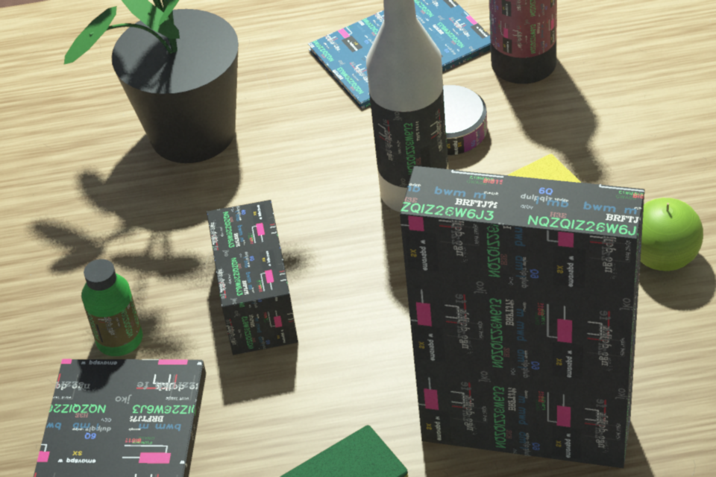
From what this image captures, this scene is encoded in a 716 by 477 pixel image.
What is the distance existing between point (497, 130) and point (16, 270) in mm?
549

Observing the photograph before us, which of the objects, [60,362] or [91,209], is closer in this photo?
[60,362]

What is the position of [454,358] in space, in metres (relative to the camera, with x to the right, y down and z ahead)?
(0.085, 0.106, 1.459)

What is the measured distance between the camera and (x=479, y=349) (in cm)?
144.2

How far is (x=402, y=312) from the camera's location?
1676 millimetres

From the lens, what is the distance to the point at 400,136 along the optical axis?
168.4 centimetres

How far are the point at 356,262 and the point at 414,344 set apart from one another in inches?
11.14

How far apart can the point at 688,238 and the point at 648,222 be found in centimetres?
4.3

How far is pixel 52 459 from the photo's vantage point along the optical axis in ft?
5.12

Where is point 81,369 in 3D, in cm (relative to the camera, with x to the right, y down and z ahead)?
(-27.3, 12.9, 163.3)

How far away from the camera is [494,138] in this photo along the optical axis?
1835mm

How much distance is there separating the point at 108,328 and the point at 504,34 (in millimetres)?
560

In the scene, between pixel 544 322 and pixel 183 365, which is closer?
pixel 544 322

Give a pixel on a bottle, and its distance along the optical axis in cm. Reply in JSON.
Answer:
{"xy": [110, 309], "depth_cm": 161.7}

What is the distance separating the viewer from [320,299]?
5.569ft

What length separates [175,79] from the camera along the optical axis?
175.8 cm

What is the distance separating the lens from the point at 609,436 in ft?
4.90
